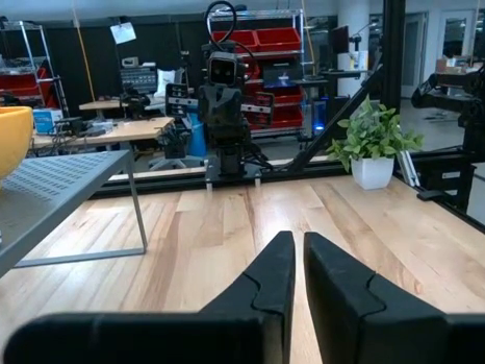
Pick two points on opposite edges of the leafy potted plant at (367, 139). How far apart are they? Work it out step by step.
Actual size ≈ 12.0 cm
Edge pixels: (347, 119), (392, 162)
Size in the image = √((392 − 347)² + (162 − 119)²) = 62 px
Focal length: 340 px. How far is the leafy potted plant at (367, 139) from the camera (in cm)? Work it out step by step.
Depth = focal length × actual size ÷ size in the image = 340 × 12.0 ÷ 62 = 65.8 cm
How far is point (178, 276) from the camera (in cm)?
43.3
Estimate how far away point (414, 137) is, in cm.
65.5
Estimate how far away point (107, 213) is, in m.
0.651
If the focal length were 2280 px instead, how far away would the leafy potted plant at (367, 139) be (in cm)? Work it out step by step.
Depth = focal length × actual size ÷ size in the image = 2280 × 12.0 ÷ 62 = 441.3 cm
